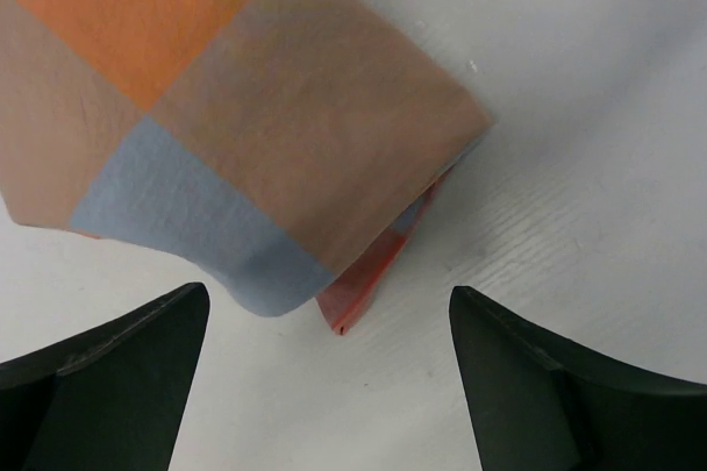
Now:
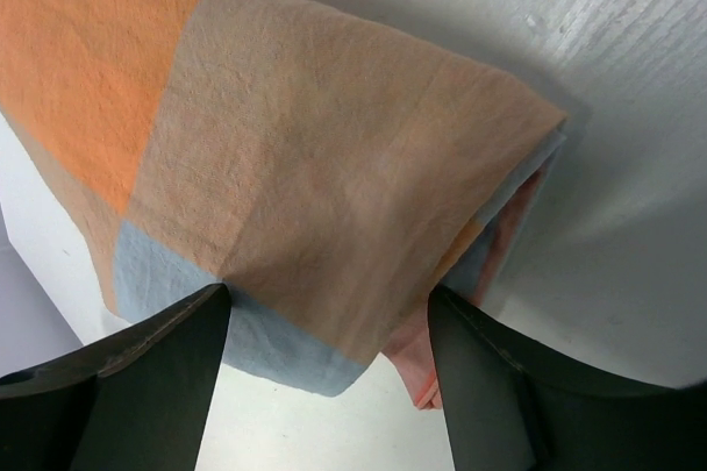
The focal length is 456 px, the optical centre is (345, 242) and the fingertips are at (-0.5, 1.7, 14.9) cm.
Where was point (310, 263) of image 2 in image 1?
[314, 187]
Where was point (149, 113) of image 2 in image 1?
[214, 28]
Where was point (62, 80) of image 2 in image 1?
out of view
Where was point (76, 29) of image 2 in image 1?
out of view
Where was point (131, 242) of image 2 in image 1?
[147, 140]
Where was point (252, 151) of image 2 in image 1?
[295, 88]
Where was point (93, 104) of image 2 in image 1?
[147, 1]
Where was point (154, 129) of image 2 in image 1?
[213, 43]
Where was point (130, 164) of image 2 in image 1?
[173, 67]
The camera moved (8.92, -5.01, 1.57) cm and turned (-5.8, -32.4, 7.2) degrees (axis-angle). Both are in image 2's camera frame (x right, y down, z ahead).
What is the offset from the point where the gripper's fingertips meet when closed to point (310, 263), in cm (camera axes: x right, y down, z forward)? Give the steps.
Match in image 1: (314, 187)
Lens distortion: small
With the camera's turn undone = (314, 187) rotated by (5.8, 32.4, -7.2) degrees = (583, 115)
Shift in x = 583 - 310 = 273 px
Pixels from centre = 583 - 345 = 238 px
Depth = (focal length * move right - pixels from centre * move ahead) / shift = (456 * 8.92 - 238 * 1.57) / 273 = (4067.52 - 373.66) / 273 = 3693.86 / 273 = 13.5 cm
Right of the camera = (x - centre x) * depth / focal length = (310 - 345) * 13.5 / 456 = -1.0 cm
Down from the camera = (y - centre y) * depth / focal length = (263 - 242) * 13.5 / 456 = 0.6 cm
Offset = (right, down, depth) - fingertips = (-1.0, 0.6, 13.5) - (-0.5, 1.7, 14.9) = (-0.5, -1.1, -1.4) cm
Between the fingers? maybe
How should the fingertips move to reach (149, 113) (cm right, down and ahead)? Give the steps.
Match in image 1: (214, 28)
Lens distortion: small
With the camera's turn undone = (214, 28) rotated by (5.8, 32.4, -7.2) degrees = (448, -26)
Shift in x = 448 - 149 = 299 px
Pixels from centre = 448 - 345 = 103 px
Depth = (focal length * move right - pixels from centre * move ahead) / shift = (456 * 8.92 - 103 * 1.57) / 299 = (4067.52 - 161.71) / 299 = 3905.81 / 299 = 13.1 cm
Right of the camera = (x - centre x) * depth / focal length = (149 - 345) * 13.1 / 456 = -5.6 cm
Down from the camera = (y - centre y) * depth / focal length = (113 - 242) * 13.1 / 456 = -3.7 cm
Offset = (right, down, depth) - fingertips = (-5.6, -3.7, 13.1) - (-0.5, 1.7, 14.9) = (-5.1, -5.4, -1.8) cm
Between the fingers? no
